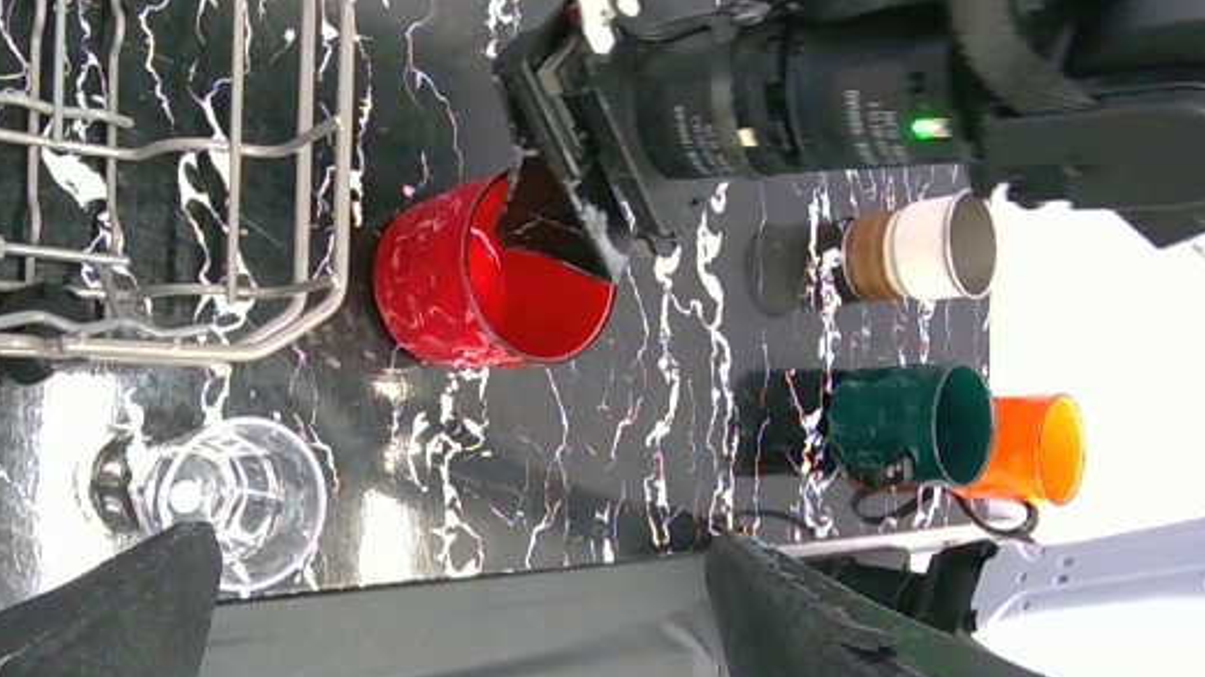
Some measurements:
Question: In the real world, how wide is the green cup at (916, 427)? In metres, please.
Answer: Around 0.080 metres across.

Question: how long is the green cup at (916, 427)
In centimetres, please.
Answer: Best guess, 11.7 centimetres.

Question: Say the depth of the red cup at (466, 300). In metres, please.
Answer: Roughly 0.382 metres from the viewpoint.

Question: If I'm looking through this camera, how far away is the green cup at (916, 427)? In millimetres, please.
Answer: Approximately 612 millimetres.

